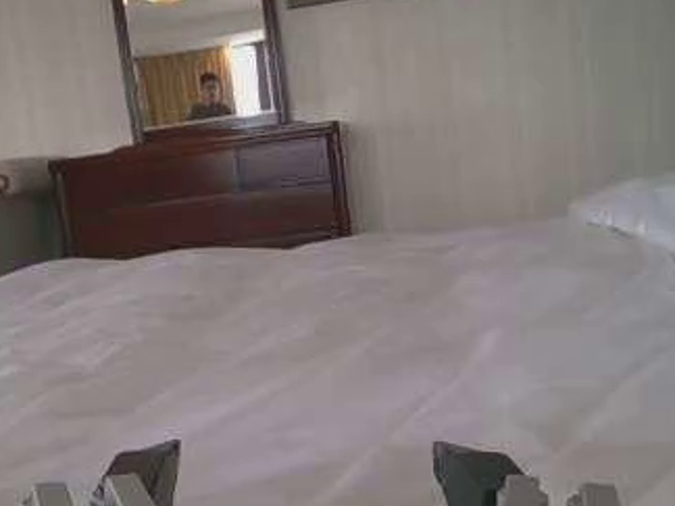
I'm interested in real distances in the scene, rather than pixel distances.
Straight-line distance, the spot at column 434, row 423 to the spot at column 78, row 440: 0.26 meters.
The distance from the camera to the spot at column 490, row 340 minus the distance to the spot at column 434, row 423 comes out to 0.16 meters.
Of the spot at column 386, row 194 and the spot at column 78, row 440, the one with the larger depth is the spot at column 386, row 194.
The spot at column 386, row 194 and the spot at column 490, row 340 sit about 2.88 meters from each other.
